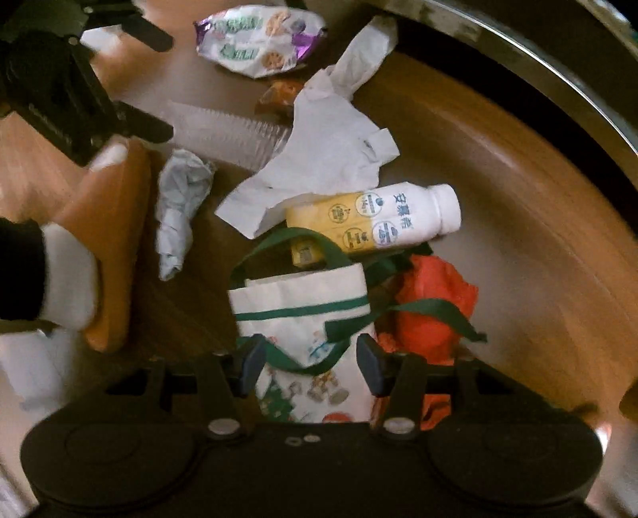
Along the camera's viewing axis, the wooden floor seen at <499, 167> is 233 millimeters out.
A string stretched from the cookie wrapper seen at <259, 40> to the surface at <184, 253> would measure 253 millimeters.
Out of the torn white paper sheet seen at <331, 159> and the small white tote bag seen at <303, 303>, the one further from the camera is the torn white paper sheet.
